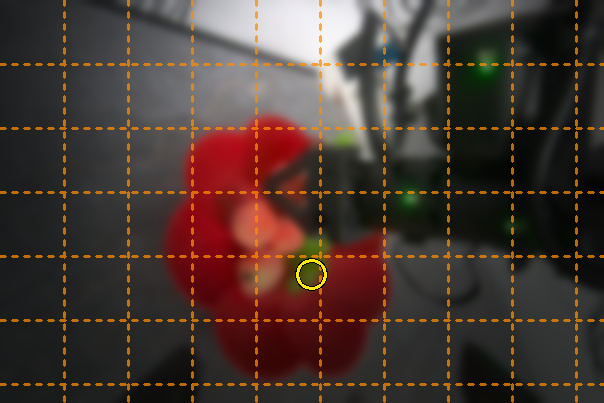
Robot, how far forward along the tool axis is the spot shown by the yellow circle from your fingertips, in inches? 7 inches forward.
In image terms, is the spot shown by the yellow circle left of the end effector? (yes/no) Yes.
